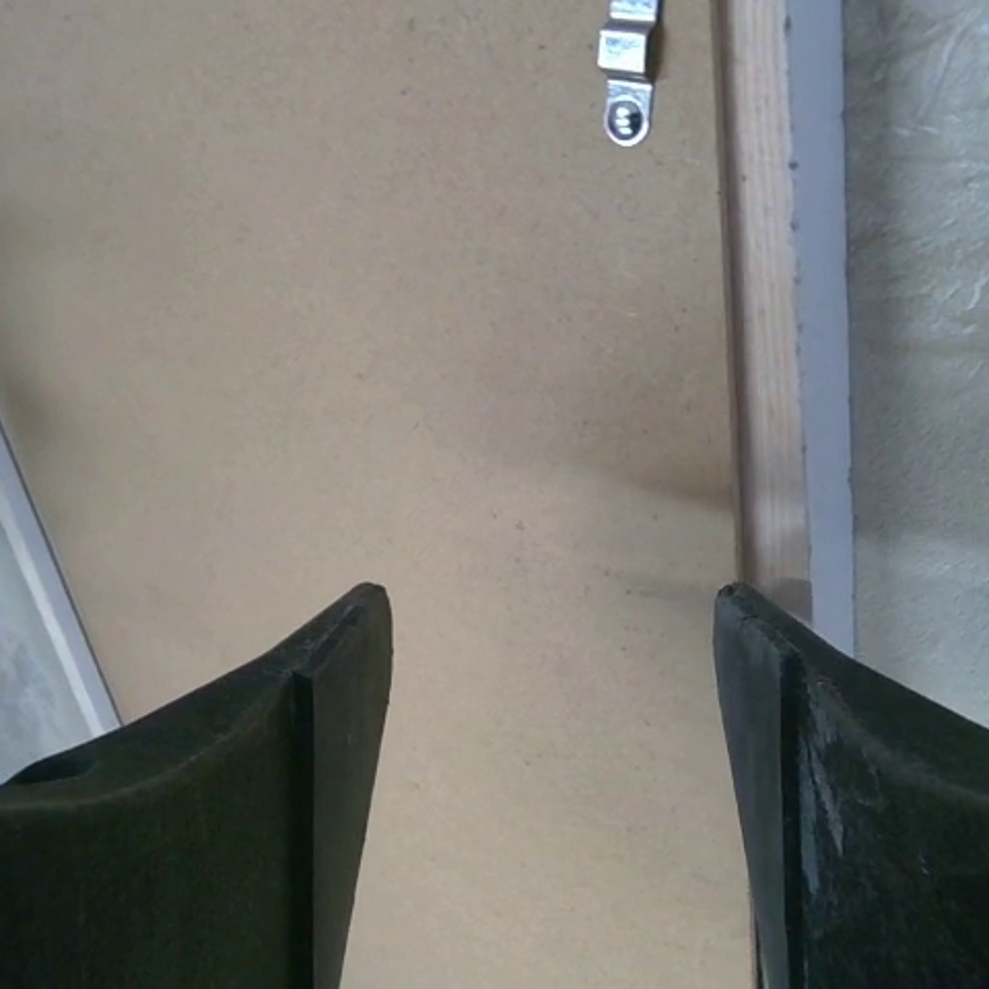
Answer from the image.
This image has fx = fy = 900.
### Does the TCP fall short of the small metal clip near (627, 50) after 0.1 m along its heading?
no

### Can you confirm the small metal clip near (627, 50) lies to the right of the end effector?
yes

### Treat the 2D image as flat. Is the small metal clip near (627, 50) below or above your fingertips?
above

